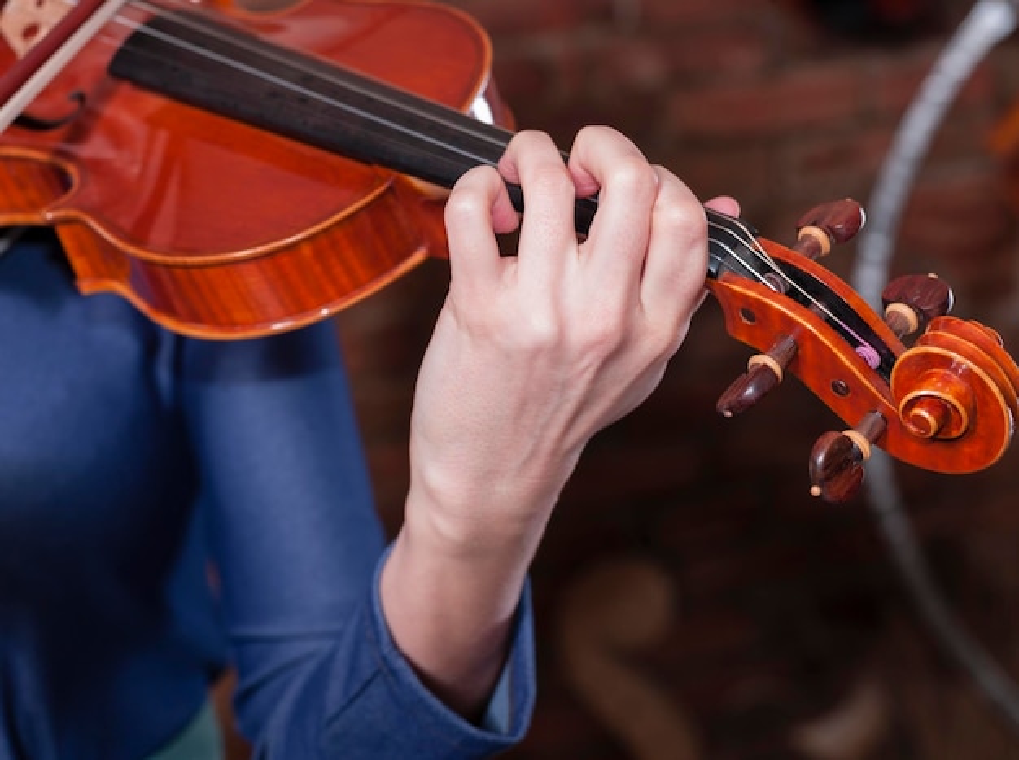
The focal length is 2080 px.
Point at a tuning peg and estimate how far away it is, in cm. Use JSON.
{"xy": [844, 459], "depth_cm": 73.6}
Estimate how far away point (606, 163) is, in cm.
76.1
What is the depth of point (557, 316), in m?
0.759
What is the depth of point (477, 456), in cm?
80.7
